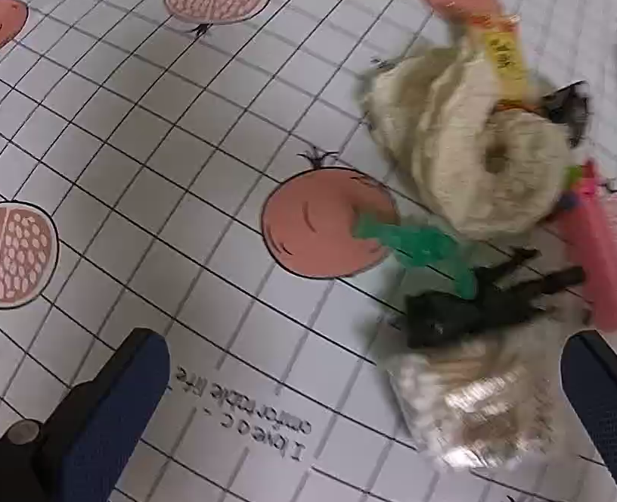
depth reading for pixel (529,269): 23.7 cm
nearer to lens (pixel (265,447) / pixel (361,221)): Pixel (265,447)
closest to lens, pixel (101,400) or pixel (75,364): Pixel (101,400)
